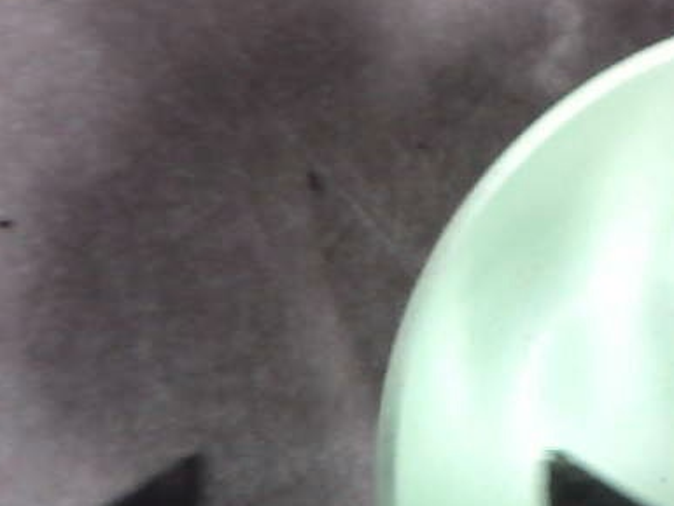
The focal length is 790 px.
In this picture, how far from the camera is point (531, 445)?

0.187 meters.

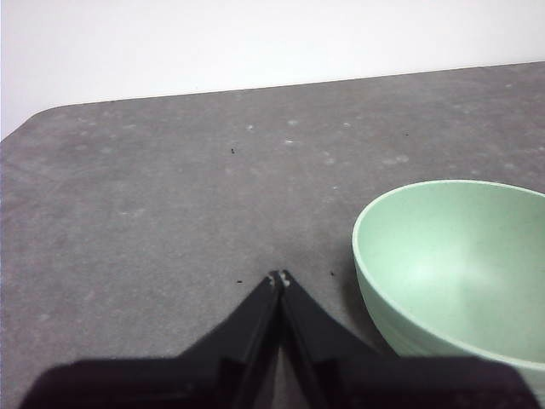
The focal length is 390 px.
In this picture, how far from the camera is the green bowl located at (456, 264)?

0.282 meters.

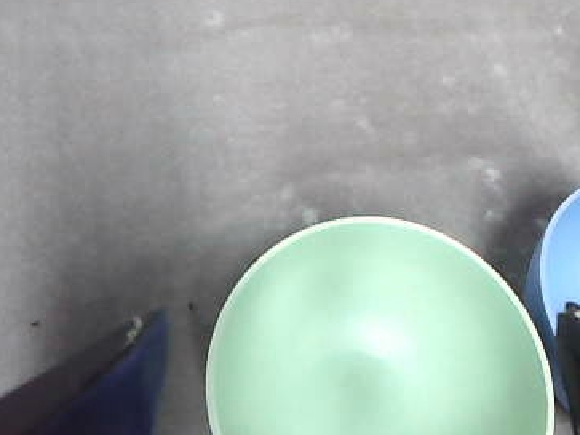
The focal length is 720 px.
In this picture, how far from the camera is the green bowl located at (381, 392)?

0.374 meters.

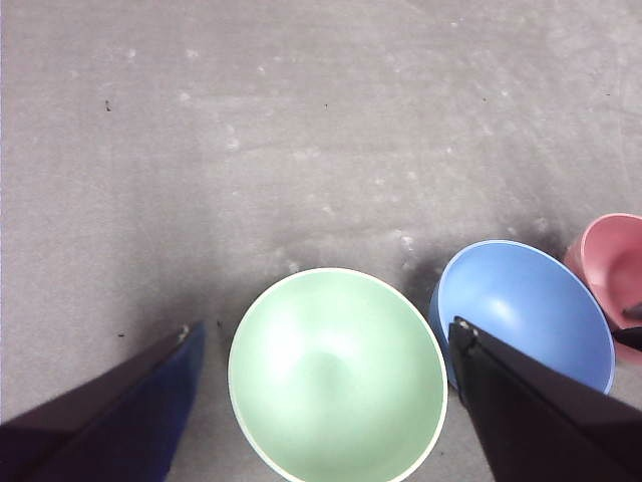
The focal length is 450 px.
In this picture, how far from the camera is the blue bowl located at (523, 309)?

0.422 meters.

